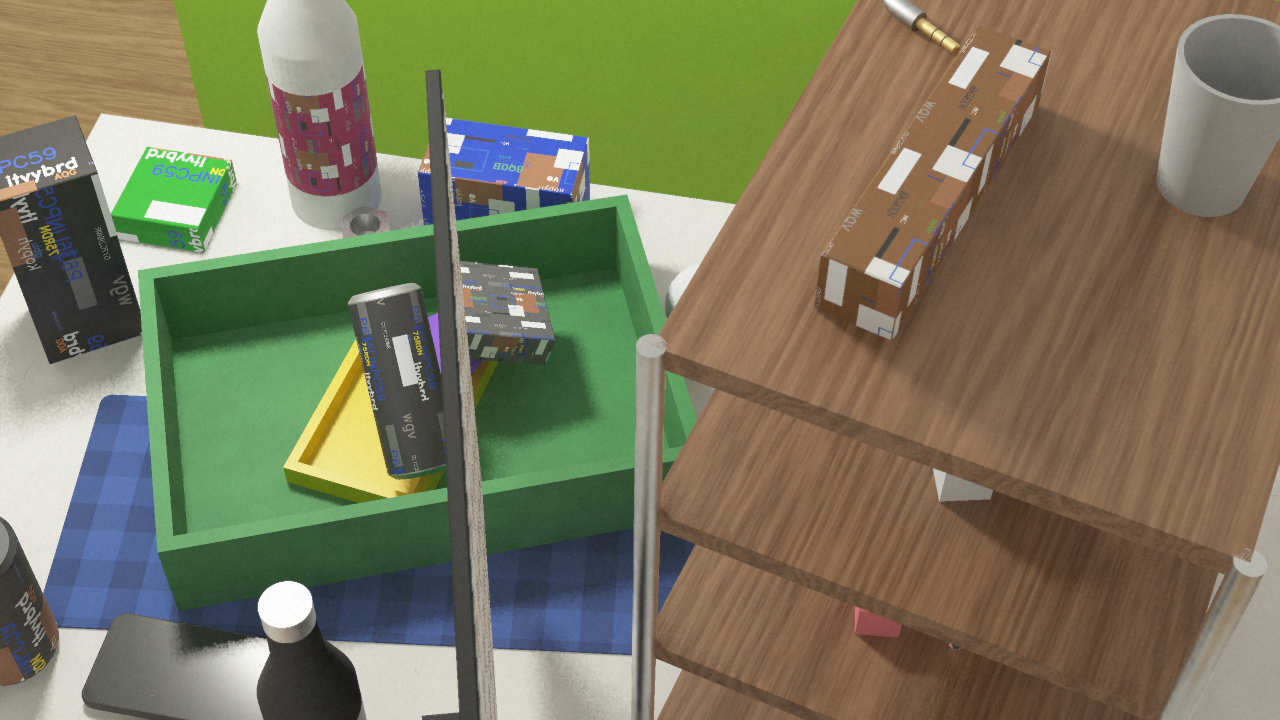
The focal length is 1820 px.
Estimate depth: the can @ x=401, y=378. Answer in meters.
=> ~1.28 m
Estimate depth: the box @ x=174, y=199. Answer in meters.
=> ~1.49 m
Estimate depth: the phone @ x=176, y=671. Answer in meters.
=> ~1.24 m
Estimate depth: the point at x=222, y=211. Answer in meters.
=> ~1.52 m
